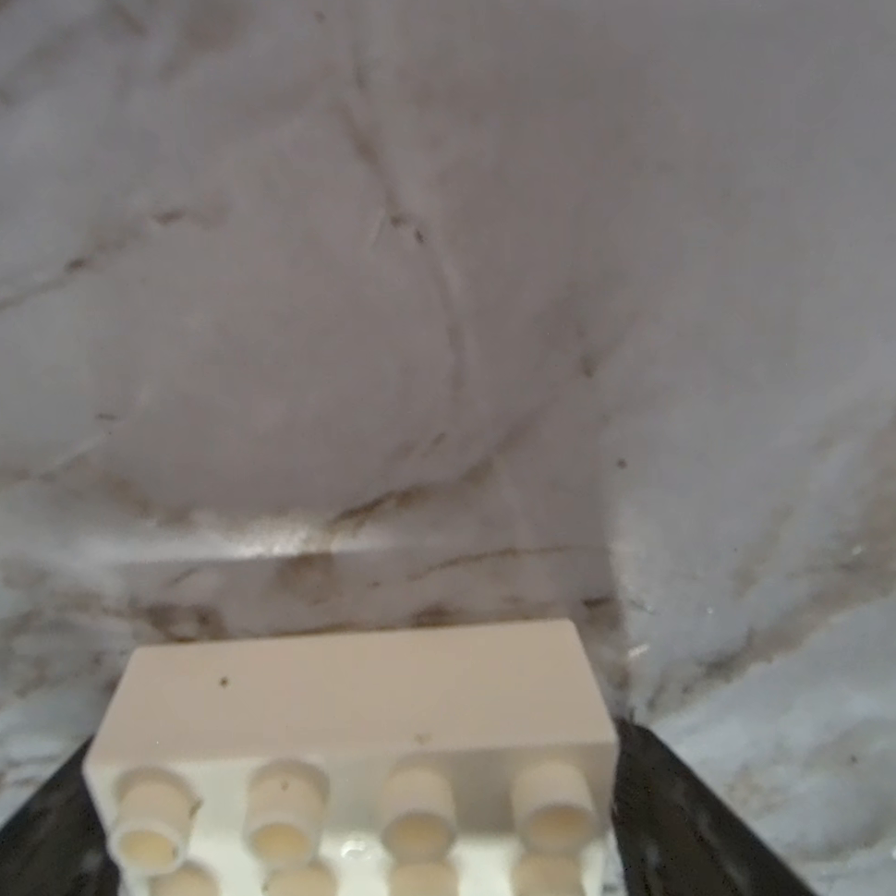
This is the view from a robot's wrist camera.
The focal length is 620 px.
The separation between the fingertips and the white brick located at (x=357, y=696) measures 2 cm.
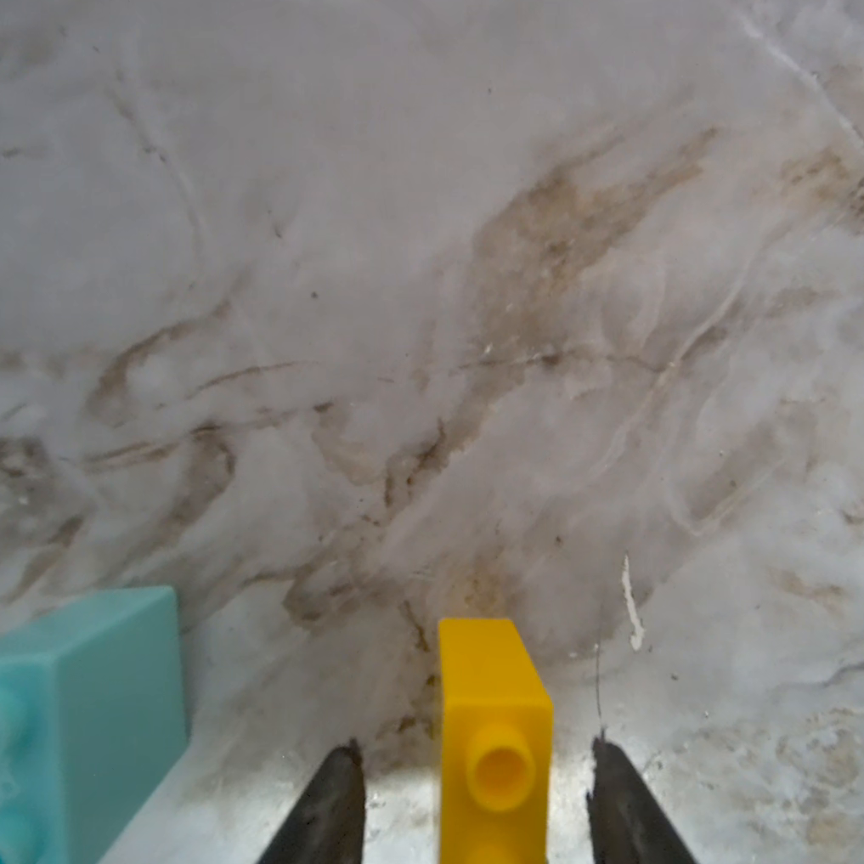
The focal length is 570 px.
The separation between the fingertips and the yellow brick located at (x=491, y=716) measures 2 cm.
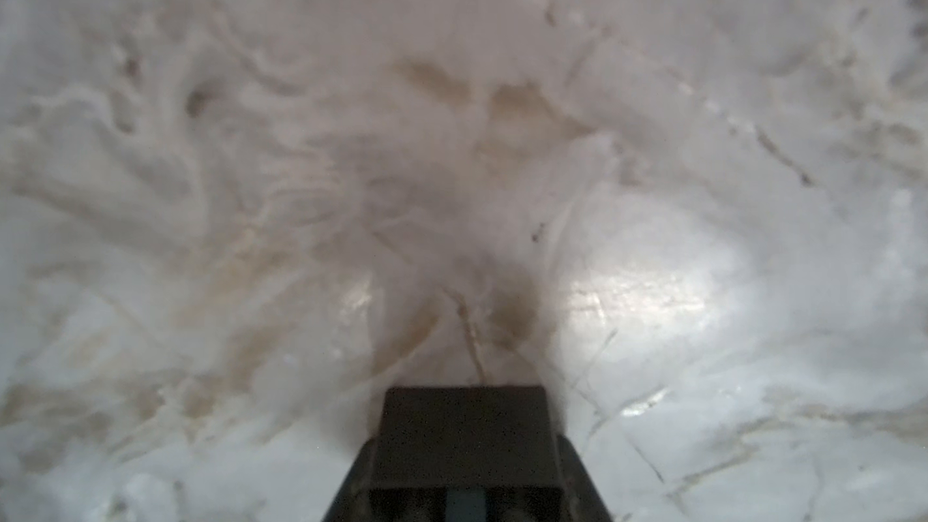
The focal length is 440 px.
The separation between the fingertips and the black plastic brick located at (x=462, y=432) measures 2 cm.
